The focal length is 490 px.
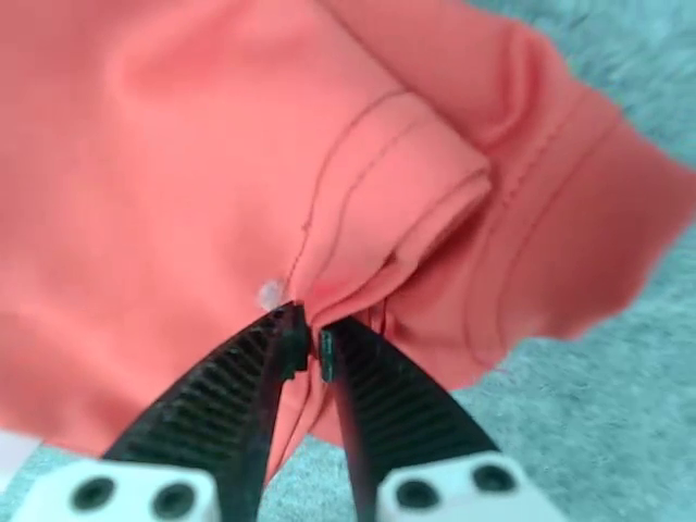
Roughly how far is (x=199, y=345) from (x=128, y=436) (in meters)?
0.075

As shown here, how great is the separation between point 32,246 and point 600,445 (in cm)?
20.1

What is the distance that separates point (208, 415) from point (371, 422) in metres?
0.030

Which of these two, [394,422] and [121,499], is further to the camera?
[394,422]

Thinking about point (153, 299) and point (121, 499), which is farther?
point (153, 299)

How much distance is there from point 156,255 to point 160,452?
76 mm

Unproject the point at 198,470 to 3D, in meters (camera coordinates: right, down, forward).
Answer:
(-0.023, 0.035, 0.080)

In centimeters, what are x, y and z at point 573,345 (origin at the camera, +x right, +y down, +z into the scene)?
(7.0, 2.7, 15.0)

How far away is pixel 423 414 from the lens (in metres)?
0.093

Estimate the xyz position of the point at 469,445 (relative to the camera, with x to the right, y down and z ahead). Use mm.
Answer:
(22, 33, 86)

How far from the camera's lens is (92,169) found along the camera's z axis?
134 mm

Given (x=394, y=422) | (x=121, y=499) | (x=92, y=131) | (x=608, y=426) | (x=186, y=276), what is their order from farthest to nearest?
(x=608, y=426)
(x=186, y=276)
(x=92, y=131)
(x=394, y=422)
(x=121, y=499)

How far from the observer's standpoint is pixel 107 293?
157 mm

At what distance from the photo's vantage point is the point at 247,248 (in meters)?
0.139

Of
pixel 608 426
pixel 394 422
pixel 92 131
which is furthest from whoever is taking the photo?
pixel 608 426

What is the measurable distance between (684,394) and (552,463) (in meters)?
0.054

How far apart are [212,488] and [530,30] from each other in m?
0.102

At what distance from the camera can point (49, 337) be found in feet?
0.552

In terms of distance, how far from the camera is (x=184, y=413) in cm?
9.2

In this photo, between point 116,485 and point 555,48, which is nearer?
point 116,485

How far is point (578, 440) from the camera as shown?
0.177 meters

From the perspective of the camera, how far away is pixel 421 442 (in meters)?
0.087

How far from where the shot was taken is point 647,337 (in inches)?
5.72
